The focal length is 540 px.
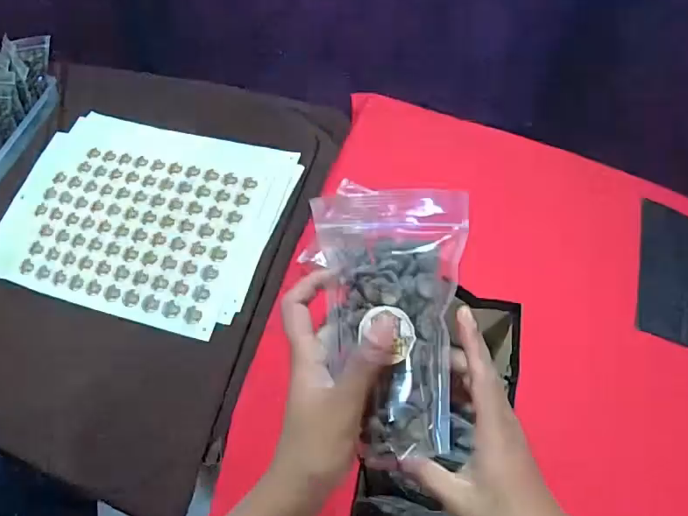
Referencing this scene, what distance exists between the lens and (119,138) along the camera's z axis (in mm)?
992

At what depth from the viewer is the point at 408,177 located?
88.0 cm

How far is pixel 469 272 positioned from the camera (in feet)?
2.541

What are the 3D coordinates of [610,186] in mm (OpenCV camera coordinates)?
(478, -140, 885)

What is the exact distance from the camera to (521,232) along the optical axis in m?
0.824

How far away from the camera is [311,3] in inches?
33.68

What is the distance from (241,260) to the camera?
2.821ft

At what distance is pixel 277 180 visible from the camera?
3.082ft

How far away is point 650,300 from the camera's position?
2.572 ft

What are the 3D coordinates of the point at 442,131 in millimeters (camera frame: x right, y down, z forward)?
(173, -231, 943)

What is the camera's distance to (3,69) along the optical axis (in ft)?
2.912

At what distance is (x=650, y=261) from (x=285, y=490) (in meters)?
0.786

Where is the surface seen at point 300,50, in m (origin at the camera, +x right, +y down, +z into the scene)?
(-0.085, -0.381, 0.934)
